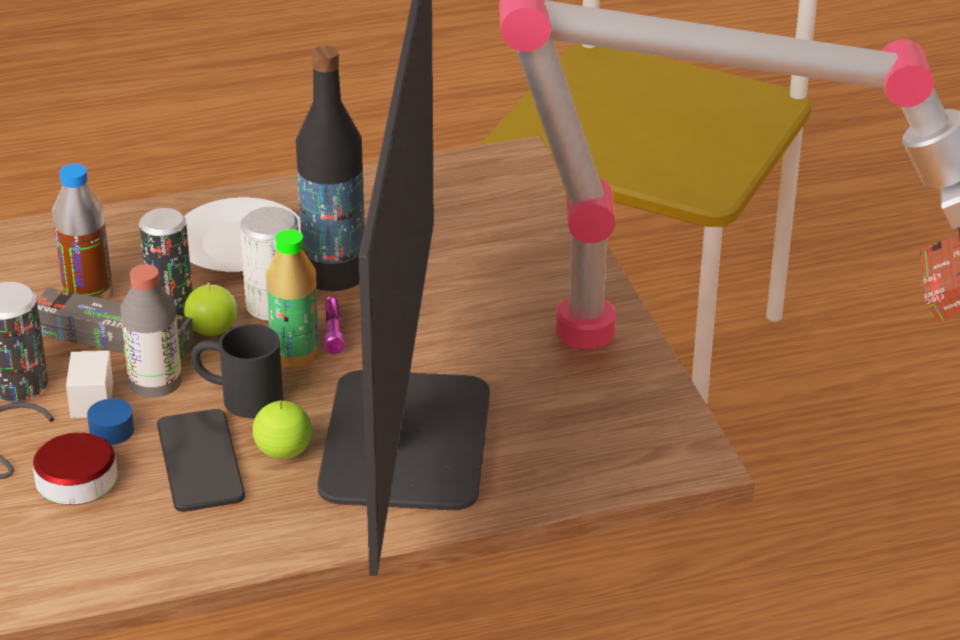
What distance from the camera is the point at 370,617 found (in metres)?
3.285

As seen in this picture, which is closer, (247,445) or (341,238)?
(247,445)

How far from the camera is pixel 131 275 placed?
2.342 m

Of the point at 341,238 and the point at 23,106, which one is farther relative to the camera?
the point at 23,106

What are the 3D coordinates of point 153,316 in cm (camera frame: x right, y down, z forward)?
(-35.2, -0.4, 235.0)

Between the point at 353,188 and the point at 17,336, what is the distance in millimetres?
421

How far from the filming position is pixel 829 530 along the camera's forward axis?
3448 mm

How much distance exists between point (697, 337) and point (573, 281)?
1075mm

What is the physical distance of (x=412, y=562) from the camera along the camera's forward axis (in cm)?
222.4

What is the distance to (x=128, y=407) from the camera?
92.72 inches

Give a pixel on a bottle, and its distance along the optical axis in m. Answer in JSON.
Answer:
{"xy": [81, 236], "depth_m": 2.486}

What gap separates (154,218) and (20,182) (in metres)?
1.870

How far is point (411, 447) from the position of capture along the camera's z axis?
232.9cm

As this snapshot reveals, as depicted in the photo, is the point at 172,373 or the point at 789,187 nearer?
the point at 172,373

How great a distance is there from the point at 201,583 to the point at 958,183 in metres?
0.923

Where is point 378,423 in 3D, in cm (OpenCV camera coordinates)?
(-9.3, 9.5, 199.9)

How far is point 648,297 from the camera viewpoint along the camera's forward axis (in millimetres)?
3950

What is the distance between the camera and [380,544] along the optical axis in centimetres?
207.4
